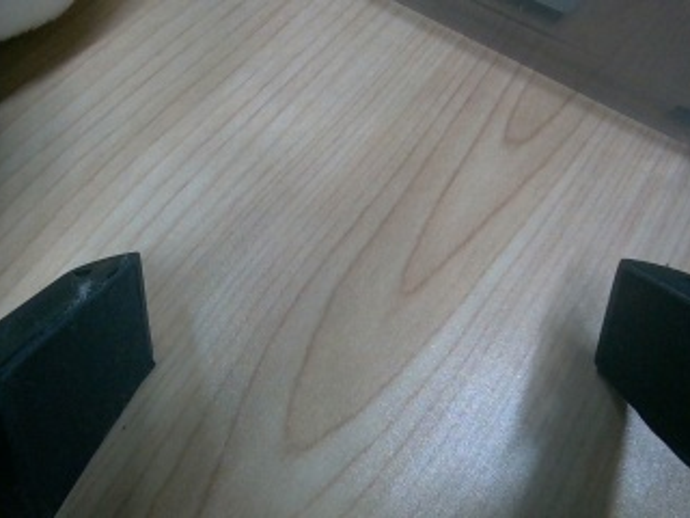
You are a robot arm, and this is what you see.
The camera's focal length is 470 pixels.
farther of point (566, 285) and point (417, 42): point (417, 42)
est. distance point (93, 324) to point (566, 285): 0.093 m
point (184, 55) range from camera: 0.131 m
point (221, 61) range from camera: 0.130 m
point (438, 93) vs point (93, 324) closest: point (93, 324)
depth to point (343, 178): 0.115 m
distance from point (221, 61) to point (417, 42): 0.056 m
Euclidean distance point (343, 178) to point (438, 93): 0.038 m
